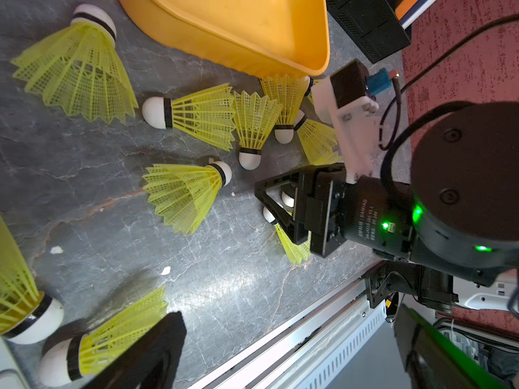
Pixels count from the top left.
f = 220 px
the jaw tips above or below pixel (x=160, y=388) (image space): Above
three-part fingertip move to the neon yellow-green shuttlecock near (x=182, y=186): Left by 10 cm, up by 0 cm, forward by 12 cm
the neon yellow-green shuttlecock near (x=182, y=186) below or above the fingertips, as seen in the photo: Above
